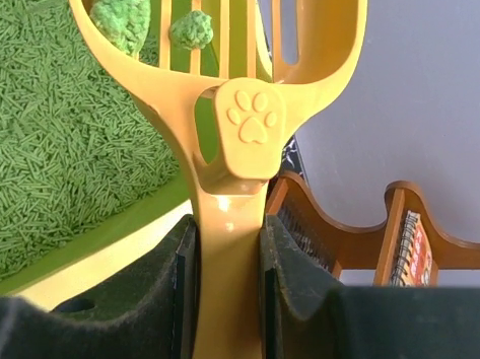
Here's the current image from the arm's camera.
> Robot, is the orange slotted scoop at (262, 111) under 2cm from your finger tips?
nope
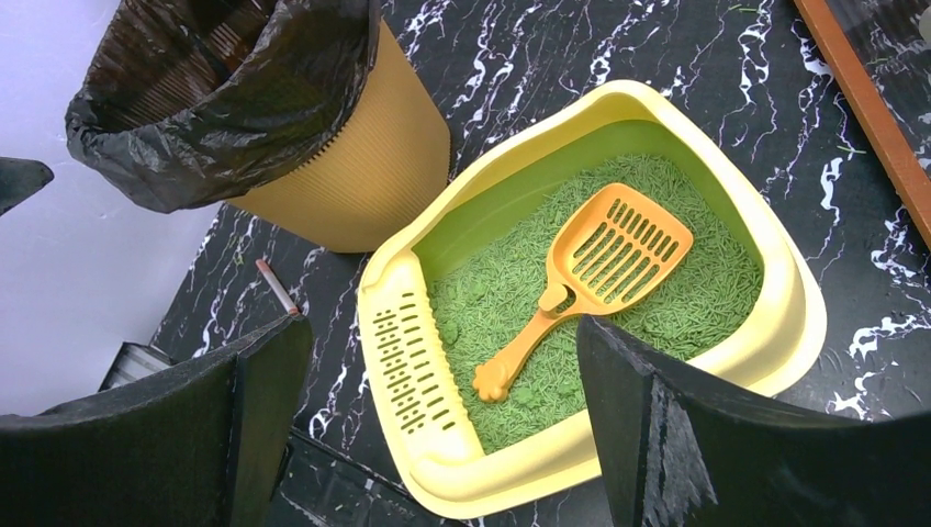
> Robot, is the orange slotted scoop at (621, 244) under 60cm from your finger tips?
yep
